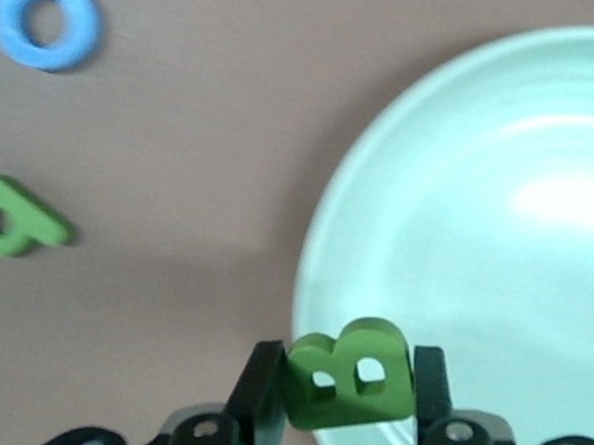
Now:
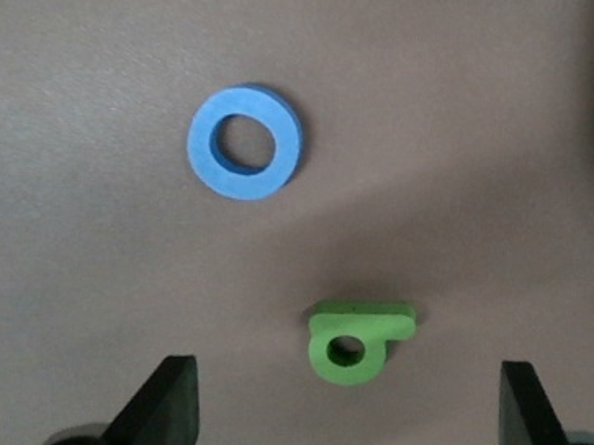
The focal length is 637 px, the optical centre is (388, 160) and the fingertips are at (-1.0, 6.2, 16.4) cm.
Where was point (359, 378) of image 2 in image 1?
out of view
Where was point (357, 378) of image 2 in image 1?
out of view
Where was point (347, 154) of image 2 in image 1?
[113, 83]
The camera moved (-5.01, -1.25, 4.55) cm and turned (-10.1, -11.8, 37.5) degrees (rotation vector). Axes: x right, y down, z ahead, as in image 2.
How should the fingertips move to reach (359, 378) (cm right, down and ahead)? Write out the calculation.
Match in image 1: out of view, so can't triangulate
Depth ≈ 19.5 cm
Right of the camera = (x - centre x) * depth / focal length = (359 - 388) * 19.5 / 637 = -0.9 cm
Down from the camera = (y - centre y) * depth / focal length = (378 - 160) * 19.5 / 637 = 6.7 cm
From the fingertips = (right, down, depth) - fingertips = (-0.9, 6.7, 19.5) - (-1.0, 6.2, 16.4) = (0.1, 0.5, 3.1) cm
Between the fingers? no
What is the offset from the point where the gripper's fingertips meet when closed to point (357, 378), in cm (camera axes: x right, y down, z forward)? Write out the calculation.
Match in image 1: out of view, so can't triangulate
Depth ≈ 19.5 cm
Right of the camera = (x - centre x) * depth / focal length = (357 - 388) * 19.5 / 637 = -0.9 cm
Down from the camera = (y - centre y) * depth / focal length = (378 - 160) * 19.5 / 637 = 6.7 cm
From the fingertips = (right, down, depth) - fingertips = (-0.9, 6.7, 19.5) - (-1.0, 6.2, 16.4) = (0.1, 0.5, 3.1) cm
Between the fingers? no
